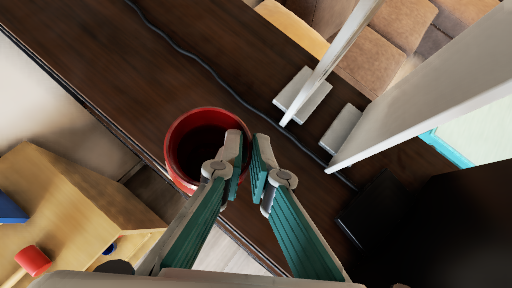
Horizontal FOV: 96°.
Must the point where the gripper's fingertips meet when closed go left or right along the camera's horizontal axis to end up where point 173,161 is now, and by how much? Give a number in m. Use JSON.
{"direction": "left", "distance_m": 0.054}

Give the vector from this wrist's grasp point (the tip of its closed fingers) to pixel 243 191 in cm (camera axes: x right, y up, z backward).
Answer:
(-0.7, -4.6, -9.0)

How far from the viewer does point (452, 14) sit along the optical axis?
1791 millimetres

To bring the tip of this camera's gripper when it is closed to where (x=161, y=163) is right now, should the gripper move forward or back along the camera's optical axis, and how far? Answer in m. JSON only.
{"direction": "forward", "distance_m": 0.084}

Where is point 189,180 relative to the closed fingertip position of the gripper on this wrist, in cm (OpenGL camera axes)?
(-4.2, -1.9, 0.3)

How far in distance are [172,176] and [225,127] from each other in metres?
0.063

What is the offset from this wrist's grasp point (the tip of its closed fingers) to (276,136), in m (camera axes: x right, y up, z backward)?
(0.034, 0.017, -0.120)

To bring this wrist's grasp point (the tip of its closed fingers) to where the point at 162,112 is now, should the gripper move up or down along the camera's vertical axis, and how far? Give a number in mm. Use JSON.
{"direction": "up", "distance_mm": 46}

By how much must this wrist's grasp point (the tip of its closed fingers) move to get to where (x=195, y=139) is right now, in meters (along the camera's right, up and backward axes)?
(-0.051, 0.012, -0.049)

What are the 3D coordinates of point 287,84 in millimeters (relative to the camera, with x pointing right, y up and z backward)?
(43, 81, -313)

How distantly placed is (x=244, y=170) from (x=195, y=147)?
0.079 metres

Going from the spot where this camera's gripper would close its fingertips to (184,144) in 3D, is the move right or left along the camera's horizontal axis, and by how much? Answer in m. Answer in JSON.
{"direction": "left", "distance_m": 0.059}

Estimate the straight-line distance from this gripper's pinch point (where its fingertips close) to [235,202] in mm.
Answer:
103

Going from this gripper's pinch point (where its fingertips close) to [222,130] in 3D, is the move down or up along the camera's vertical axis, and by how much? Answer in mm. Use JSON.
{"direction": "up", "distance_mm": 21}

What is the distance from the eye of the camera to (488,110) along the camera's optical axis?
4.799 ft

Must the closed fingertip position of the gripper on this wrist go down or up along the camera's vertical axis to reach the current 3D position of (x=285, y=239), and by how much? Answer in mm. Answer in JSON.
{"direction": "down", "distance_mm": 37}

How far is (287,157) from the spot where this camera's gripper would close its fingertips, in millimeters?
123

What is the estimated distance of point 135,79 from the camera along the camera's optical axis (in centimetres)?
28.3

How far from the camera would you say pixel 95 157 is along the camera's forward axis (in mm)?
976

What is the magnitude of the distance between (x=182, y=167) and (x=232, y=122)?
0.223 ft
